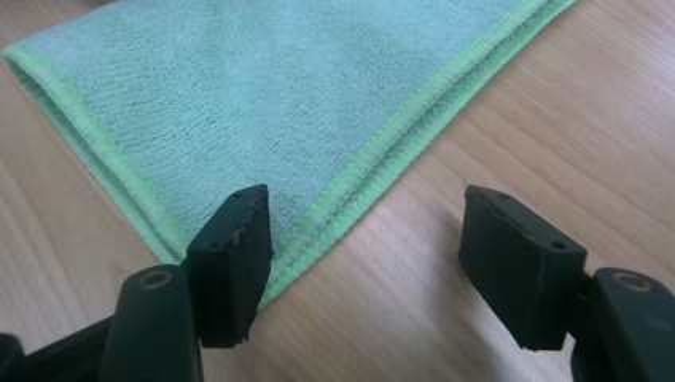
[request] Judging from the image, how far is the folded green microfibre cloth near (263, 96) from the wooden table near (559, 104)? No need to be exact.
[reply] About 108 millimetres
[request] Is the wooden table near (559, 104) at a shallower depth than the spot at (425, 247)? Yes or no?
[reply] No
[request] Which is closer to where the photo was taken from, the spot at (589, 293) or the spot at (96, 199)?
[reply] The spot at (589, 293)
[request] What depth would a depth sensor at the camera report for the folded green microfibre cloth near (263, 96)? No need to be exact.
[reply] About 113 millimetres
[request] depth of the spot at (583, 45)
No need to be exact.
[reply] About 139 millimetres
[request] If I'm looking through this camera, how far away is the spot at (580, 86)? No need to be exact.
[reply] About 131 millimetres
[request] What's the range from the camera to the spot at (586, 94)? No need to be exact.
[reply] About 130 millimetres
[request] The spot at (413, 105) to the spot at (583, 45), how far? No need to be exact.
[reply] About 81 millimetres
